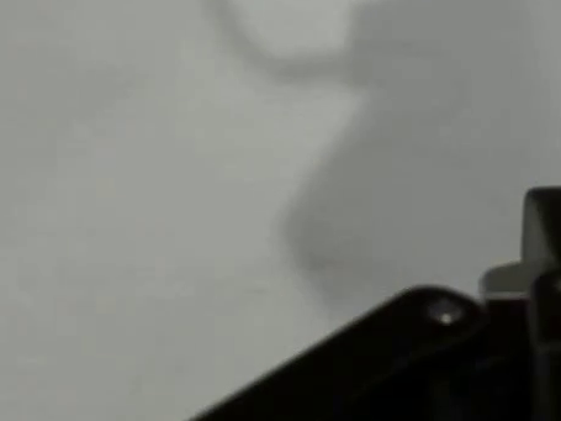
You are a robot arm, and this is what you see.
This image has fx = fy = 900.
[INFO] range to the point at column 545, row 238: 145 mm
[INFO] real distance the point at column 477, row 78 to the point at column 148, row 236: 163 mm
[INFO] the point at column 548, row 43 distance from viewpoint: 415 mm
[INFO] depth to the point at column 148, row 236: 334 mm
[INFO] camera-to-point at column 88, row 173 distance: 344 mm
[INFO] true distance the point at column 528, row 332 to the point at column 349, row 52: 286 mm
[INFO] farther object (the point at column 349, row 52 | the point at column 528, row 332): the point at column 349, row 52
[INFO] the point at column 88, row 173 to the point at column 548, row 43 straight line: 218 mm
